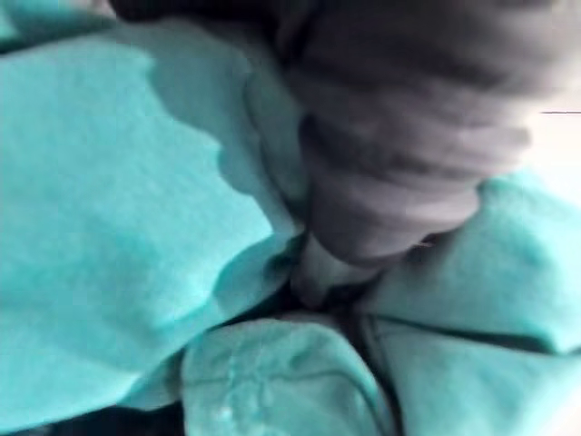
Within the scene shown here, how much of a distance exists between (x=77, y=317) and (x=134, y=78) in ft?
0.189

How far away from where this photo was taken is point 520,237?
0.062 m

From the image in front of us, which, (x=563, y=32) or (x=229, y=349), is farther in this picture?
(x=229, y=349)

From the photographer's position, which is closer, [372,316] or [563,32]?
[563,32]

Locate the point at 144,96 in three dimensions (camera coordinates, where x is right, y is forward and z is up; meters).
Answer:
(-0.036, 0.064, 0.030)

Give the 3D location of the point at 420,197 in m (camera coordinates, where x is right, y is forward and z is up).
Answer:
(0.028, 0.062, 0.007)

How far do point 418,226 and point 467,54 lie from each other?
34 mm

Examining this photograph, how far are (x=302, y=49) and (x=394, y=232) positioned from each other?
4.7 cm

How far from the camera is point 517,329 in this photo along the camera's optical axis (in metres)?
0.060

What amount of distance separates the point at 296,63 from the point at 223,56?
0.020m

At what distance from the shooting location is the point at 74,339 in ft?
0.212

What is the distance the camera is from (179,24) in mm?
66

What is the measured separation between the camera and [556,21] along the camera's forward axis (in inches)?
1.60

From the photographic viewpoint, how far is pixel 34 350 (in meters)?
0.061

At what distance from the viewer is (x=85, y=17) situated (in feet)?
0.227

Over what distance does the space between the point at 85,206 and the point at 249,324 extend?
0.156 feet

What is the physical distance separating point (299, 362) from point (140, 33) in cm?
8.5

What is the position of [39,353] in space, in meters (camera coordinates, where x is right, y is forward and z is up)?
(-0.059, 0.062, -0.029)

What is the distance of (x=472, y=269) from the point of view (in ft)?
0.214

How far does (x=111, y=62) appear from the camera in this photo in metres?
0.060
